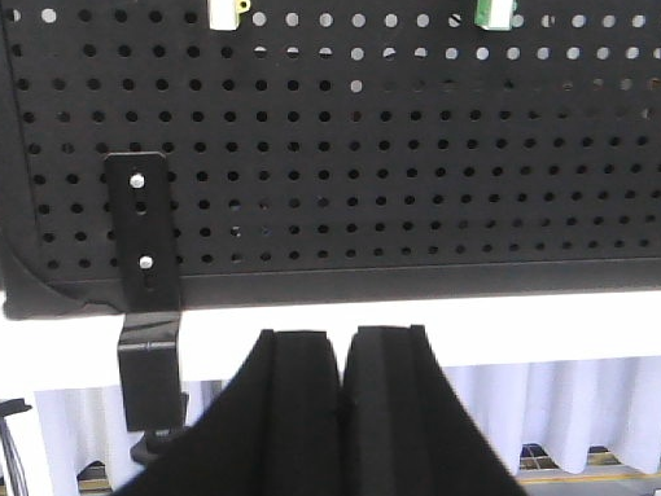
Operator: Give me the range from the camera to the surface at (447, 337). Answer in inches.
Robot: Roughly 14.4 in.
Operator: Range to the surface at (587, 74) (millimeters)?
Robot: About 327 mm.
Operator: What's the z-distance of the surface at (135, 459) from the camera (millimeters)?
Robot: I'd say 372 mm.
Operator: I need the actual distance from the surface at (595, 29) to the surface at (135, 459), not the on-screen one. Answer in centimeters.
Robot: I get 34.0 cm.
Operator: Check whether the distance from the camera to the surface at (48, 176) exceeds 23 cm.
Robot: yes
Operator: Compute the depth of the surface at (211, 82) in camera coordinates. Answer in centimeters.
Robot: Looks like 31.0 cm.
